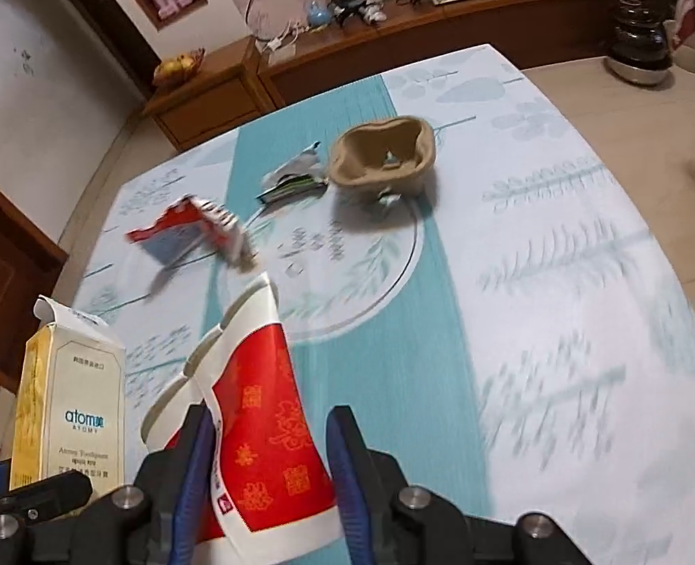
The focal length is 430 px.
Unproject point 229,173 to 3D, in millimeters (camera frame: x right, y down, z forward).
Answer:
(-153, -147, 534)

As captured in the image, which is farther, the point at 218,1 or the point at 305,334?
the point at 218,1

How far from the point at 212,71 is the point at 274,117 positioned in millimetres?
1153

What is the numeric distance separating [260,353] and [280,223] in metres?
0.336

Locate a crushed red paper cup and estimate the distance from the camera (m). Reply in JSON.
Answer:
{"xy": [267, 439], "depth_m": 0.098}

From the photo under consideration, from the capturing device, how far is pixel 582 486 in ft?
0.668

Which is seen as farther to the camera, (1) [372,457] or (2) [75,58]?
(2) [75,58]

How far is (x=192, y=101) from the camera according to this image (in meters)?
1.512

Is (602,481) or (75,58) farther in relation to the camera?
(75,58)

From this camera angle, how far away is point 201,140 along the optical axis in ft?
5.506

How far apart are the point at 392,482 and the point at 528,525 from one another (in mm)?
31

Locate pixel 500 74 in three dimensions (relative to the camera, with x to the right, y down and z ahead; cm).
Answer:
(20.6, -26.2, 47.0)

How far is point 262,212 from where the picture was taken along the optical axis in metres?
0.454

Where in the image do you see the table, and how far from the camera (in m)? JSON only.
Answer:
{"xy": [578, 349], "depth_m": 0.255}

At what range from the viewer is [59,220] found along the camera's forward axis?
2.089 meters

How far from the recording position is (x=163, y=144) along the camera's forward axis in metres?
2.419

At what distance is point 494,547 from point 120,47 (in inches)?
149.67

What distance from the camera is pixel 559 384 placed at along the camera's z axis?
24.7 centimetres

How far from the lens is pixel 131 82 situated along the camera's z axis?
295.9 centimetres
